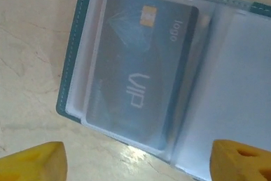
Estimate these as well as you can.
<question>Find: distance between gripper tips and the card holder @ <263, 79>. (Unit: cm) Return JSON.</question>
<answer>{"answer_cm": 7.9}</answer>
